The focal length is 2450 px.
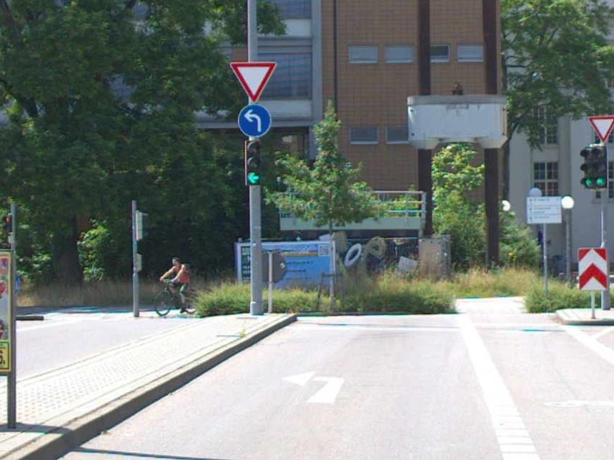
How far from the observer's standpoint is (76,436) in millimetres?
17246

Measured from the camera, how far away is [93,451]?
17.2 m

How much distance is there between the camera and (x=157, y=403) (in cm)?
2119

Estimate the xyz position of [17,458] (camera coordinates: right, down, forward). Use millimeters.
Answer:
(-1813, 1424, 15378)

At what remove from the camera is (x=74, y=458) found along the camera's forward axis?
16.5 meters

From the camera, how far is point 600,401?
23252 mm

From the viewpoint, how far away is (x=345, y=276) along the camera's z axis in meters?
72.3

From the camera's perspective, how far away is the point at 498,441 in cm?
1872

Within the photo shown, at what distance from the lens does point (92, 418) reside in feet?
61.1

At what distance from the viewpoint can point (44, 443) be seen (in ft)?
53.9
